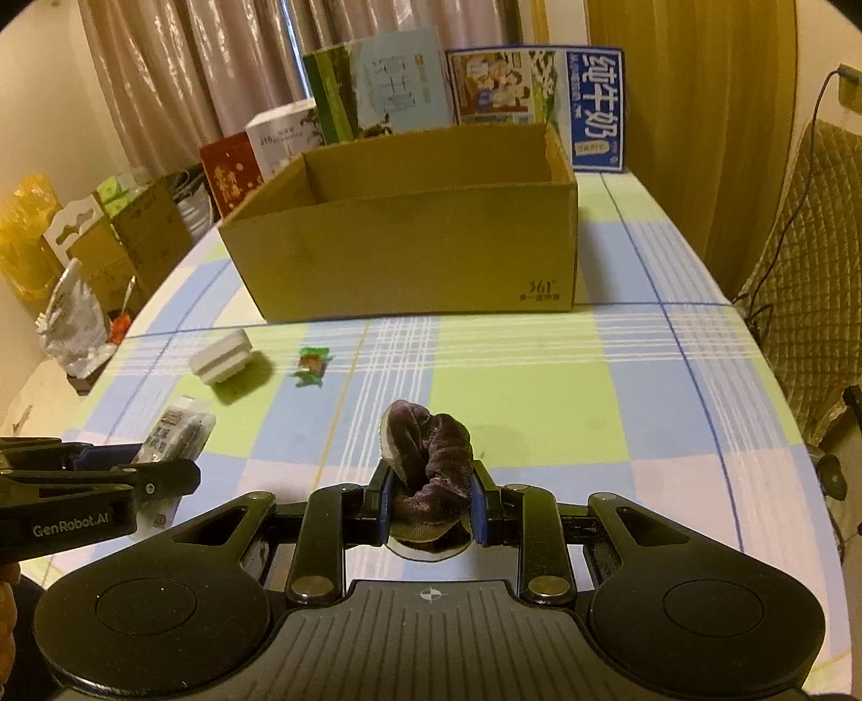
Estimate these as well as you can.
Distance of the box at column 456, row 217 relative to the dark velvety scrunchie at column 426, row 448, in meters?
0.232 meters.
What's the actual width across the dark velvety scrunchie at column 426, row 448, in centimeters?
2.5 centimeters.
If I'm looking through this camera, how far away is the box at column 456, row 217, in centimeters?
31.0 centimeters.
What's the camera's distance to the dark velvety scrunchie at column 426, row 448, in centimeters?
13.5 centimeters.
